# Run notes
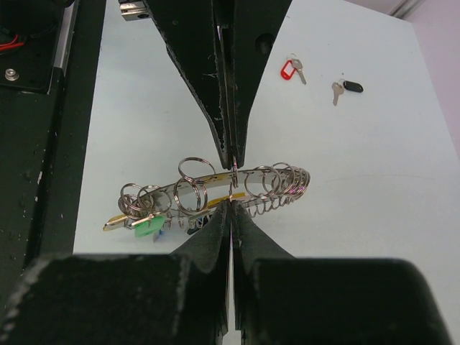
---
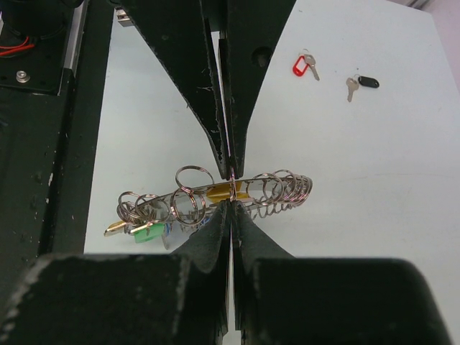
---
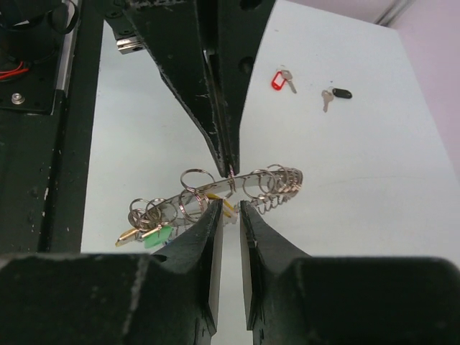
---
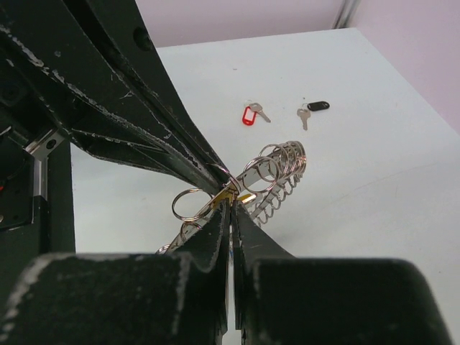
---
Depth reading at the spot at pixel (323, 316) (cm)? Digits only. 3
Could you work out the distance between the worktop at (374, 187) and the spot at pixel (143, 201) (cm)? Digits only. 37
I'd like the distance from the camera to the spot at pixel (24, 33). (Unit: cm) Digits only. 9
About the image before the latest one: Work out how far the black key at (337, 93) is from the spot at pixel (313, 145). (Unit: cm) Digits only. 15
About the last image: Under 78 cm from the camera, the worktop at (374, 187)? yes
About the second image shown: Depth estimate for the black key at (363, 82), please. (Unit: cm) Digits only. 52
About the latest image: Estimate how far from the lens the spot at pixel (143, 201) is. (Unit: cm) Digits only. 41
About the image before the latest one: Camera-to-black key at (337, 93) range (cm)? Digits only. 56
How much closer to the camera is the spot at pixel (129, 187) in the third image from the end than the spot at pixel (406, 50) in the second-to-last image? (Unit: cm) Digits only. 37
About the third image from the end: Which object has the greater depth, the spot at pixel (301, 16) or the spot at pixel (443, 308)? spot at pixel (301, 16)
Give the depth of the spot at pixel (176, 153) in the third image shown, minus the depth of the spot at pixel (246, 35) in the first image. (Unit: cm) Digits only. 31
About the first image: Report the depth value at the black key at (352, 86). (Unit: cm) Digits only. 54
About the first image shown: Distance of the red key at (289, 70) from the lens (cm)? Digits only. 50
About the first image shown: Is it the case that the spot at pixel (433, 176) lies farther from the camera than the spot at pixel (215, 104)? yes
